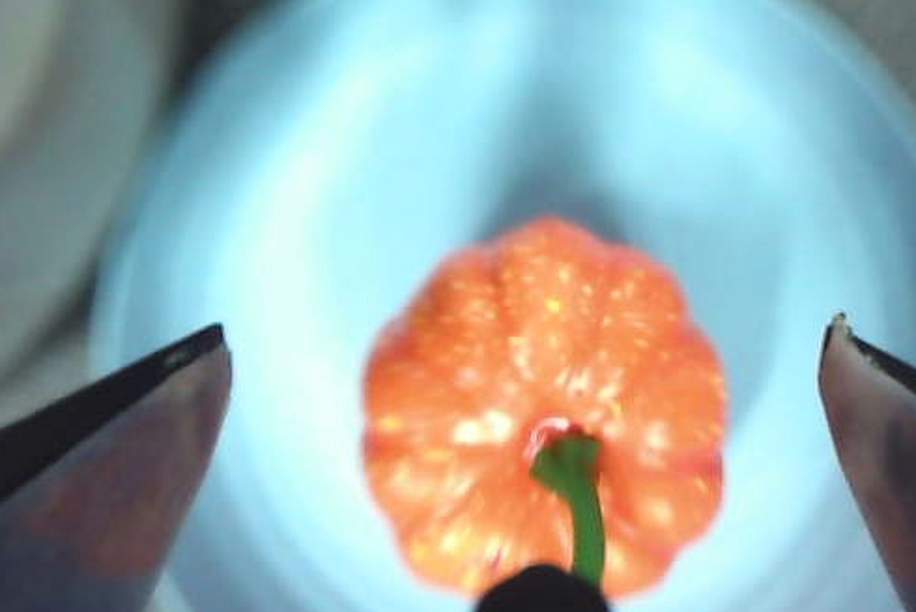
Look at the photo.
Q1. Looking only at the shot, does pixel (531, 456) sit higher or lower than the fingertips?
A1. Lower

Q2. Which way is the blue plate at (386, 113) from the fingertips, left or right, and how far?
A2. 3.7 centimeters left

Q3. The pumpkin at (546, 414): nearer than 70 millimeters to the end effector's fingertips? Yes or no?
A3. Yes

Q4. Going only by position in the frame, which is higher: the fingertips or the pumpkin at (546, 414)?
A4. The fingertips

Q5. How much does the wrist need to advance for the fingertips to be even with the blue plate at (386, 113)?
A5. 9.8 centimeters

